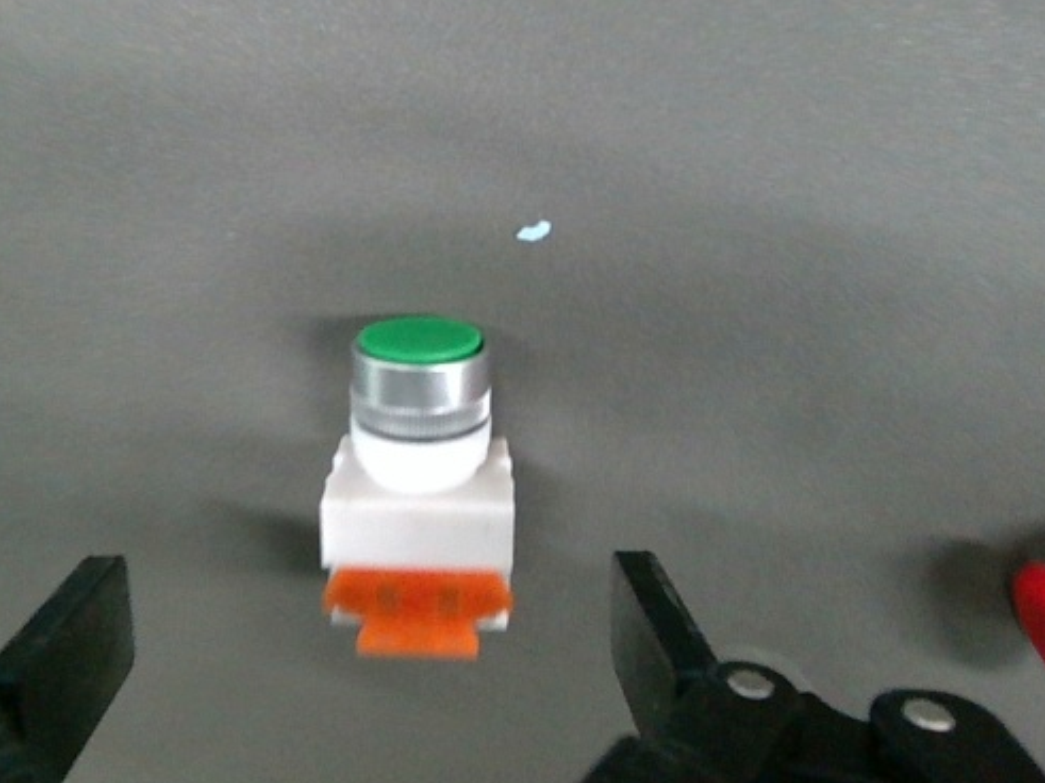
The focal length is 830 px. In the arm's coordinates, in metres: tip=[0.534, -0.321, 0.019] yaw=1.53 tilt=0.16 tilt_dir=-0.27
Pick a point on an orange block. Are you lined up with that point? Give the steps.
Orange block: pixel (422, 615)
Going straight down, the gripper lands at: (374, 608)
Offset right in the image ~ 0.009 m
Offset up in the image ~ 0.000 m
Image right, in the arm's axes = (cos(yaw), sin(yaw)) = (cos(1.53), sin(1.53)) = (0.041, 0.999)
Image up, in the arm's axes = (-sin(yaw), cos(yaw)) = (-0.999, 0.041)
Move = offset right * image right + offset up * image up = 0.009 * (0.041, 0.999) + 0.000 * (-0.999, 0.041) = (0.000, 0.009) m
Goal = tip + move = (0.534, -0.321) + (0.000, 0.009) = (0.534, -0.312) m
Distance to move = sqrt(0.000**2 + 0.009**2) = 0.009 m
Lined up (within 0.02 m)? 0.009 < 0.02, so yes
